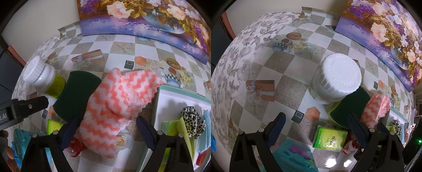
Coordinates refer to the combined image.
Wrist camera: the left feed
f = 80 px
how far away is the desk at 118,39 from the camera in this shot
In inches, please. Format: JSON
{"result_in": 8.5}

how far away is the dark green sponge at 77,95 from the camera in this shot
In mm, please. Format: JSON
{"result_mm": 133}

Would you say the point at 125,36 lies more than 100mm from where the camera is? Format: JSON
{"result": true}

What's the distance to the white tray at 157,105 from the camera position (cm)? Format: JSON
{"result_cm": 10.1}

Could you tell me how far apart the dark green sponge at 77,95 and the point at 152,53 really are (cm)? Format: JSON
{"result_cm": 21.2}

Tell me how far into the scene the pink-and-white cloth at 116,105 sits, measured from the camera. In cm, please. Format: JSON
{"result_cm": 12.0}

